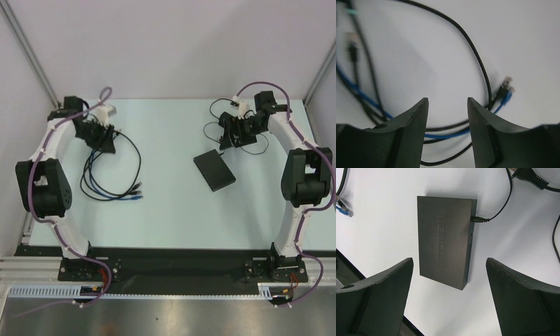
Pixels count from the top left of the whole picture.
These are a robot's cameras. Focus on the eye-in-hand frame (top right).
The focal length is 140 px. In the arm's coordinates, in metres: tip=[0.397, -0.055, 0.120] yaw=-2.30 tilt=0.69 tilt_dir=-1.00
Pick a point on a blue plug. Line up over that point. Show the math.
Blue plug: pixel (507, 99)
Spot straight below the gripper: (435, 81)
Offset right in the image ≈ 0.151 m
Offset up in the image ≈ -0.045 m
Image right, in the arm's axes = (cos(yaw), sin(yaw)) = (cos(-2.30), sin(-2.30)) = (-0.666, -0.746)
Image up, in the arm's axes = (-sin(yaw), cos(yaw)) = (0.746, -0.666)
Move = offset right · image right + offset up · image up = 0.151 · (-0.666, -0.746) + (-0.045) · (0.746, -0.666) = (-0.134, -0.083) m
New position = tip + move = (0.397, -0.055) + (-0.134, -0.083) = (0.263, -0.138) m
Length of the move = √((-0.134)² + (-0.083)²) = 0.158 m
Lined up before the move (within 0.02 m)? 0.158 ≥ 0.02, so no
